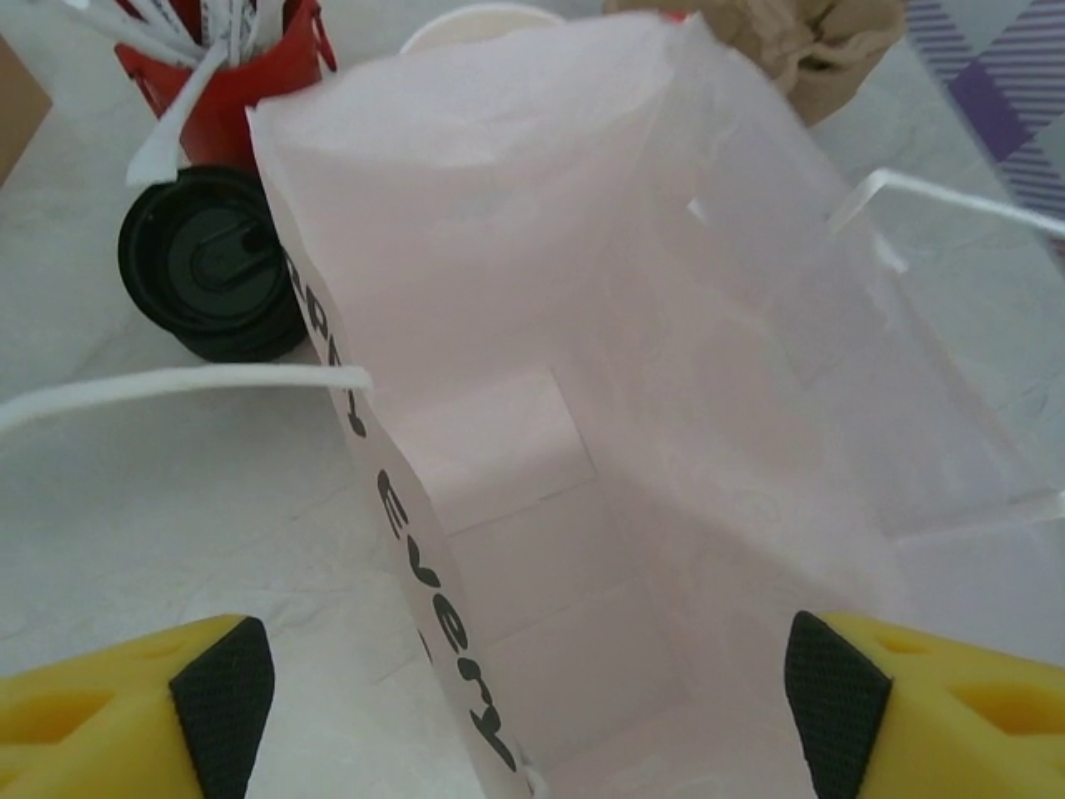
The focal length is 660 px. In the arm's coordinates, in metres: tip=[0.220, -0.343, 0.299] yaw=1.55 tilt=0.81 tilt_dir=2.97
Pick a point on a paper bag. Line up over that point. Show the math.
Paper bag: pixel (819, 49)
Spot straight below the gripper: (441, 639)
Gap right in the picture ≈ 0.201 m
Gap up in the picture ≈ 0.323 m
Picture right, in the arm's axes = (cos(yaw), sin(yaw)) = (cos(1.55), sin(1.55)) = (0.021, 1.000)
Picture up, in the arm's axes = (-sin(yaw), cos(yaw)) = (-1.000, 0.021)
Move = gap right × picture right + gap up × picture up = 0.201 × (0.021, 1.000) + 0.323 × (-1.000, 0.021) = (-0.319, 0.208) m
Target = tip + move = (0.220, -0.343) + (-0.319, 0.208) = (-0.099, -0.135) m
Length of the move = √((-0.319)² + 0.208²) = 0.381 m
Already lined up (within 0.02 m)? 0.381 ≥ 0.02, so no
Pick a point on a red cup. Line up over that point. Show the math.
Red cup: pixel (217, 137)
Spot straight below the gripper: (441, 639)
Gap right in the picture ≈ -0.134 m
Gap up in the picture ≈ 0.256 m
Picture right, in the arm's axes = (cos(yaw), sin(yaw)) = (cos(1.55), sin(1.55)) = (0.021, 1.000)
Picture up, in the arm's axes = (-sin(yaw), cos(yaw)) = (-1.000, 0.021)
Move = gap right × picture right + gap up × picture up = -0.134 × (0.021, 1.000) + 0.256 × (-1.000, 0.021) = (-0.259, -0.129) m
Target = tip + move = (0.220, -0.343) + (-0.259, -0.129) = (-0.039, -0.472) m
Length of the move = √((-0.259)² + (-0.129)²) = 0.289 m
Already lined up (within 0.02 m)? 0.289 ≥ 0.02, so no
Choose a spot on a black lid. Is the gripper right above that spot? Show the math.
Black lid: pixel (202, 257)
Spot straight below the gripper: (441, 639)
Gap right in the picture ≈ -0.136 m
Gap up in the picture ≈ 0.191 m
Picture right, in the arm's axes = (cos(yaw), sin(yaw)) = (cos(1.55), sin(1.55)) = (0.021, 1.000)
Picture up, in the arm's axes = (-sin(yaw), cos(yaw)) = (-1.000, 0.021)
Move = gap right × picture right + gap up × picture up = -0.136 × (0.021, 1.000) + 0.191 × (-1.000, 0.021) = (-0.194, -0.132) m
Target = tip + move = (0.220, -0.343) + (-0.194, -0.132) = (0.026, -0.475) m
Length of the move = √((-0.194)² + (-0.132)²) = 0.235 m
Lined up (within 0.02 m)? 0.235 ≥ 0.02, so no
